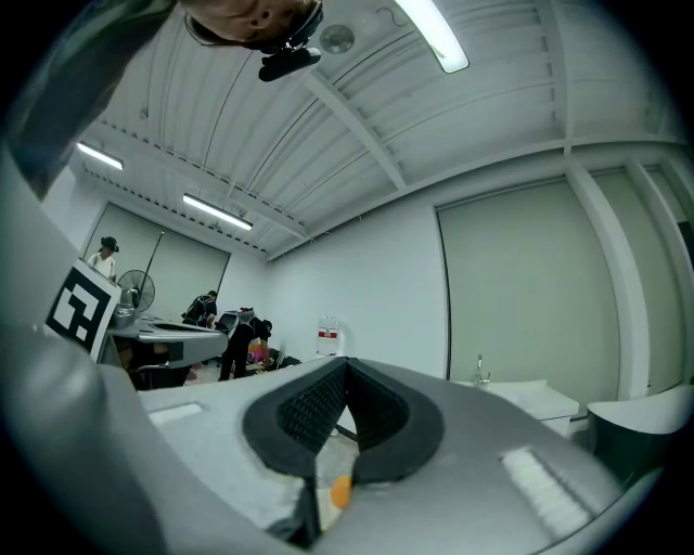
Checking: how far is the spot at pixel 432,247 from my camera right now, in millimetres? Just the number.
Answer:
1399
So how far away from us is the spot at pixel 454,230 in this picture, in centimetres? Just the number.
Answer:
139.1
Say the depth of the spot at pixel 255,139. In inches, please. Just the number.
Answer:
51.3
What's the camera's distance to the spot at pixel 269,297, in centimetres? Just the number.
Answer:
348.0
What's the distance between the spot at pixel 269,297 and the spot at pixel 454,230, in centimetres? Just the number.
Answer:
359.6
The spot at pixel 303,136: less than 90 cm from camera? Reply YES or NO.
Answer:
NO
